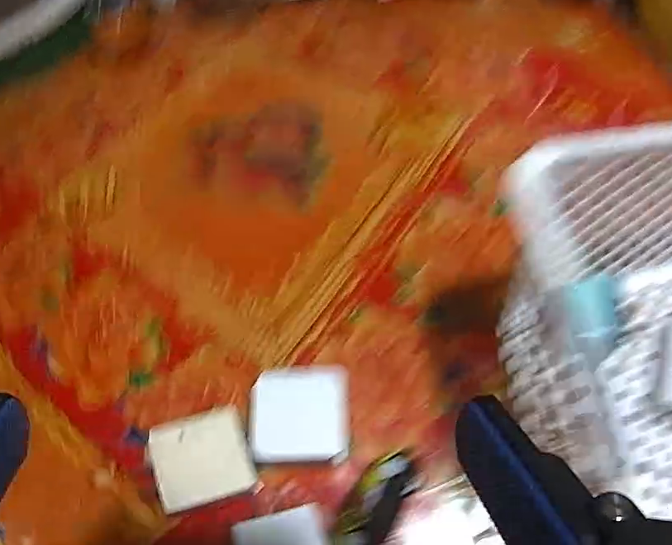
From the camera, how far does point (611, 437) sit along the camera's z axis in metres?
0.150

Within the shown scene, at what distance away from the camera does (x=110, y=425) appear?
0.291 m

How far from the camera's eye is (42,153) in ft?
1.443

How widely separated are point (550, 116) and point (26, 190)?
49.2cm

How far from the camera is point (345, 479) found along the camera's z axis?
273 millimetres

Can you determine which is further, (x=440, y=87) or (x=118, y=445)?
(x=440, y=87)

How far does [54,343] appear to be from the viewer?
32.4 centimetres

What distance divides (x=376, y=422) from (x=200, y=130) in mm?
299

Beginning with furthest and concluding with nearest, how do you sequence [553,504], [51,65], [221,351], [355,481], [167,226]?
[51,65] → [167,226] → [221,351] → [355,481] → [553,504]

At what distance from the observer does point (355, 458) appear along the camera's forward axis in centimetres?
27.9

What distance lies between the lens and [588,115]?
0.421m

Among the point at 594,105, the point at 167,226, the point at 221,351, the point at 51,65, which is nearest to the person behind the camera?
the point at 221,351

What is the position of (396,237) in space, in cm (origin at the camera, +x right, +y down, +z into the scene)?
(4.3, -2.5, 36.0)

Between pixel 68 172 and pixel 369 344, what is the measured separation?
0.318 m

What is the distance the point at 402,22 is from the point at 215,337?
1.321 ft

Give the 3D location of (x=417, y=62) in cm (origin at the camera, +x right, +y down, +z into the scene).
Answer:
(8.6, -20.5, 47.3)

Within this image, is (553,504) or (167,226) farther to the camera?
(167,226)

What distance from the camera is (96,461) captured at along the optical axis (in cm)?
27.8

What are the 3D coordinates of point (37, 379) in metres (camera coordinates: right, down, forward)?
(-0.206, 0.078, 0.308)

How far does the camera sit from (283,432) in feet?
0.829

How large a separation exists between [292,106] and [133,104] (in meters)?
0.167

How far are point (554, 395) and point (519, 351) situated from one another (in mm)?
46

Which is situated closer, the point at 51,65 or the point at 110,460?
the point at 110,460
